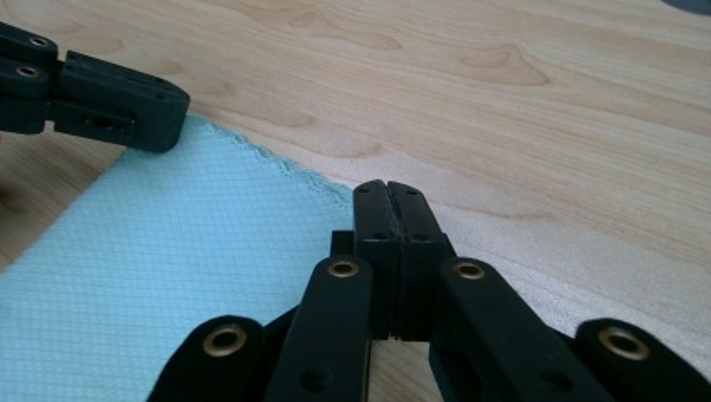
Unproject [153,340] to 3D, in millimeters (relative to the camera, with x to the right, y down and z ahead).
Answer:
(-60, 42, 109)

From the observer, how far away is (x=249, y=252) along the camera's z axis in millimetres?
112

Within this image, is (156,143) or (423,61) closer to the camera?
(156,143)

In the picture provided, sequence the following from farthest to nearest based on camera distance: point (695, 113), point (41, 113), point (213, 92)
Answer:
point (213, 92)
point (695, 113)
point (41, 113)

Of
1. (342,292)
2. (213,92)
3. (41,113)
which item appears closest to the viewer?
(342,292)

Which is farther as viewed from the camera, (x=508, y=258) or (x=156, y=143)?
(x=156, y=143)

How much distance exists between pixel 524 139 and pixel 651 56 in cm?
7.1

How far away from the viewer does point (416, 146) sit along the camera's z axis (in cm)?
14.2

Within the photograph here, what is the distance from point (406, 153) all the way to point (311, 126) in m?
0.043

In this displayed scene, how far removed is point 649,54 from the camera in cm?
15.0

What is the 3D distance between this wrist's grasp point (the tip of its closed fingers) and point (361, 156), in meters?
0.041

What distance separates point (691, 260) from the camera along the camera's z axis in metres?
0.109

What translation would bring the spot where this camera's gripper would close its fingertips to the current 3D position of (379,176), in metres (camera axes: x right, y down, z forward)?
(0.001, -0.018, 0.025)

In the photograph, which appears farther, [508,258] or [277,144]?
[277,144]

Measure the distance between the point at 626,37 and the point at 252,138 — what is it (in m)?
0.167

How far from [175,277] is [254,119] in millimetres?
74

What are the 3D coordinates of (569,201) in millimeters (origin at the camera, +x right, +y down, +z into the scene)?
(73, 0, 123)

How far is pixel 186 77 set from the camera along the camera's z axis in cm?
18.1

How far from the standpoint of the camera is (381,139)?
0.146 meters

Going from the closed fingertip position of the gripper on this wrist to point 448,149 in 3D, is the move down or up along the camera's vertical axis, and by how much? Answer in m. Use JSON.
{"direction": "up", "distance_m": 0.028}

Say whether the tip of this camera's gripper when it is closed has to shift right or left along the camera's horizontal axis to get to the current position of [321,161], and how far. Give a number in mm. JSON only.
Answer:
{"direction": "left", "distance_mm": 22}

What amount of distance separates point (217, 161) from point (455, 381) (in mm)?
116

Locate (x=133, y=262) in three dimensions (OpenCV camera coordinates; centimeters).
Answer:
(-7.8, 2.1, 12.8)

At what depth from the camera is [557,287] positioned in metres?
0.110

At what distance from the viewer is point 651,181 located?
12.3 centimetres

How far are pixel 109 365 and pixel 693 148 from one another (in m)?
0.209

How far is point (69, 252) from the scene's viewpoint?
0.430 ft
